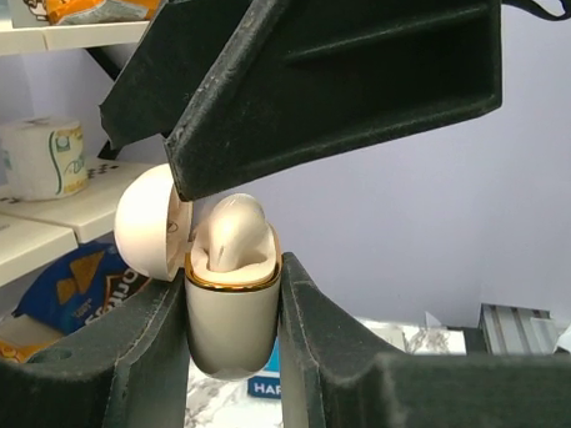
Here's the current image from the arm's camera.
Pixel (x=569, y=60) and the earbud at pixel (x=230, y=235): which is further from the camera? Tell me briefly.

It's pixel (x=569, y=60).

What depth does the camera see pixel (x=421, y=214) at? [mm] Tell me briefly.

About 729 millimeters from the camera.

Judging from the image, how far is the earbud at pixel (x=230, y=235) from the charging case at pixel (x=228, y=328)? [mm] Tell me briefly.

About 25 millimeters.

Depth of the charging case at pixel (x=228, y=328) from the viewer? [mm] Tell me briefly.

Maybe 90 millimeters.

